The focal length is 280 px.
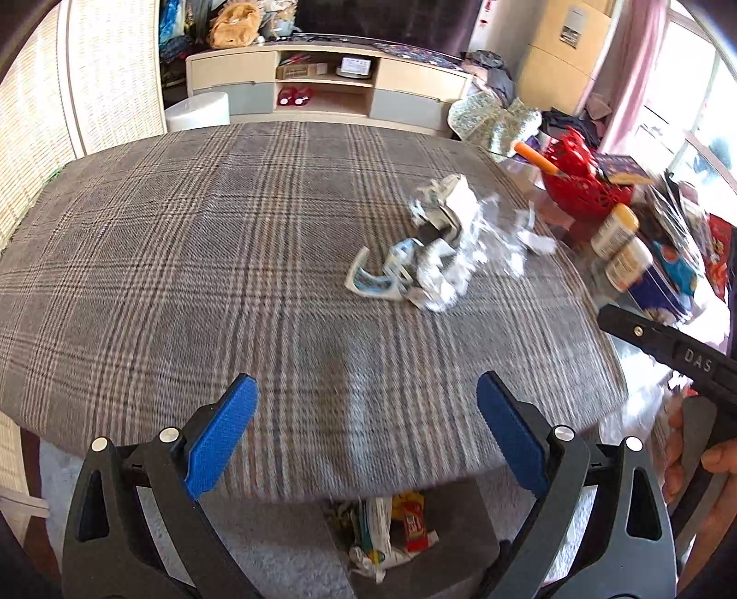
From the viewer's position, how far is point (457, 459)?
167 mm

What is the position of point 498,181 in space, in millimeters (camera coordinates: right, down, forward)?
(222, -200, 417)

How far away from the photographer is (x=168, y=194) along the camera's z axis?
0.269m

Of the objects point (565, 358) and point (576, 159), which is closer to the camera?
point (565, 358)

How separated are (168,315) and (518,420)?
23.8cm

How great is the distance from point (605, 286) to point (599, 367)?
178mm

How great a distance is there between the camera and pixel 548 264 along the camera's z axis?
30.9cm

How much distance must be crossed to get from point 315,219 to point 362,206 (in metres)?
0.057

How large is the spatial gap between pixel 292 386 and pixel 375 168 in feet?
0.990

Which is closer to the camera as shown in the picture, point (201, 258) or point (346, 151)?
point (201, 258)

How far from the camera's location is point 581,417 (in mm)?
195

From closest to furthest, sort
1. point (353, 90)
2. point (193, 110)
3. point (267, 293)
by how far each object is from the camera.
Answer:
point (267, 293)
point (193, 110)
point (353, 90)

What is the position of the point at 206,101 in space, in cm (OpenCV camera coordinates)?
(-74.0, -90.1, 89.9)

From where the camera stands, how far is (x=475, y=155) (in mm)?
465

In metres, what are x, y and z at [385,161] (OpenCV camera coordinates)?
(0.024, -0.199, 0.376)

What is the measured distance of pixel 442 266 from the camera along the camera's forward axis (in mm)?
231

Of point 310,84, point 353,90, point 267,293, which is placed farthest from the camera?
point 353,90

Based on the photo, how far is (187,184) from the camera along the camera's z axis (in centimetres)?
28.3

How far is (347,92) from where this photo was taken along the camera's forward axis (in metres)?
1.393

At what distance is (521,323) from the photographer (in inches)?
9.67

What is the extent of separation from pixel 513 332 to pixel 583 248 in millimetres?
304

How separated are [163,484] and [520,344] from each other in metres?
0.266

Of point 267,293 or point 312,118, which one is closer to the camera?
point 267,293
